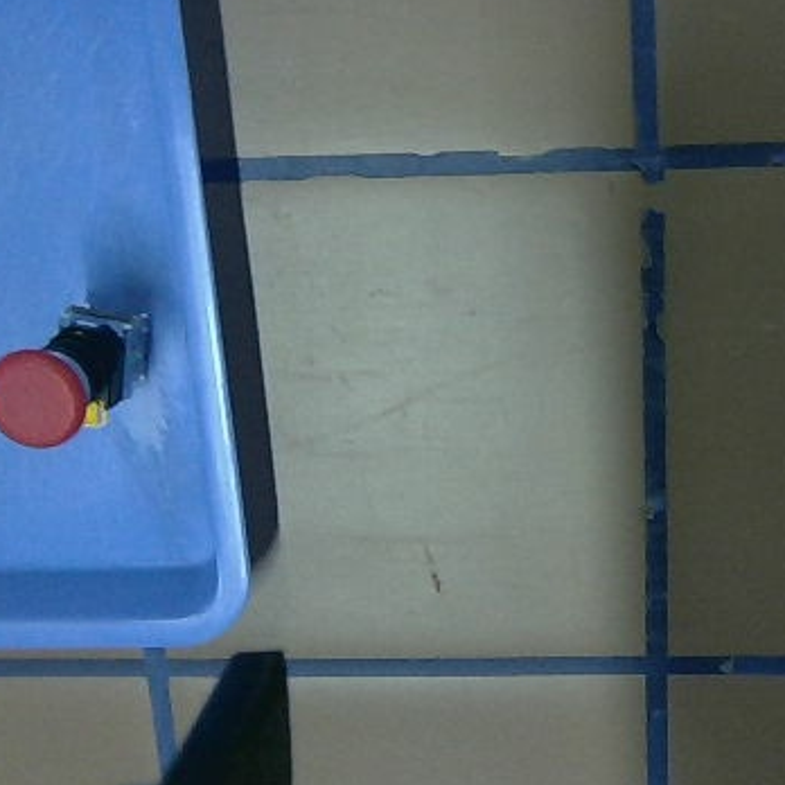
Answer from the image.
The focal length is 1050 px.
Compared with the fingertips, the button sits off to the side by 7.5 inches to the left.
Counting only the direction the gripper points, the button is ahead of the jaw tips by 8.9 inches.
